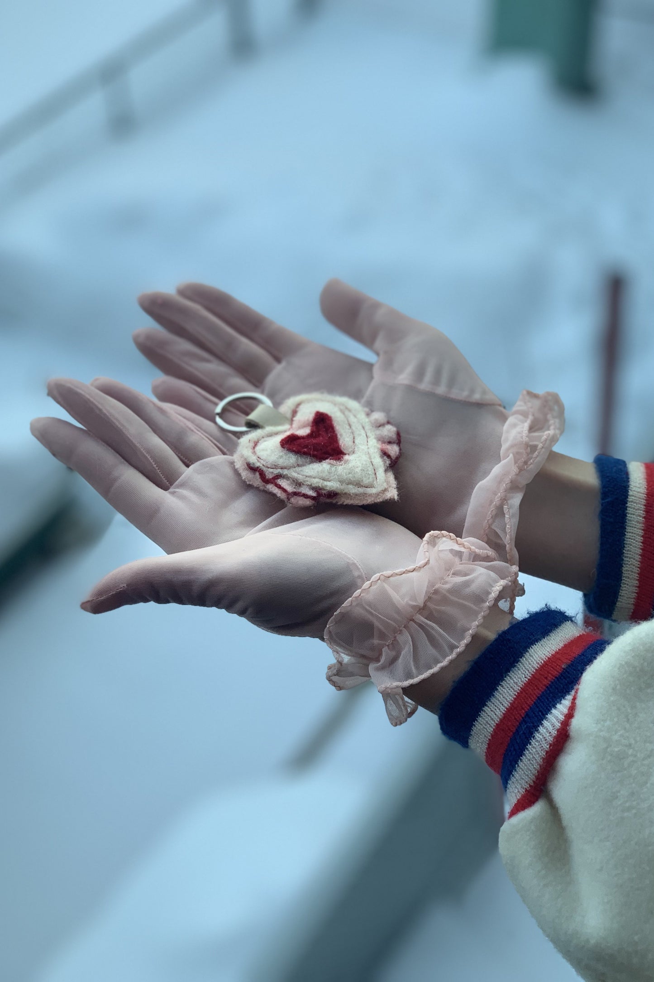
Tell me the distance from the viewpoint to the felt heart keychain seen at x=316, y=449. The depth is 63.4 centimetres.
Measured side to side, is the red felt heart seen at x=316, y=440 larger than 6 centimetres? No
Looking at this picture, how long is the metal split ring seen at x=256, y=414? About 3.6 centimetres.
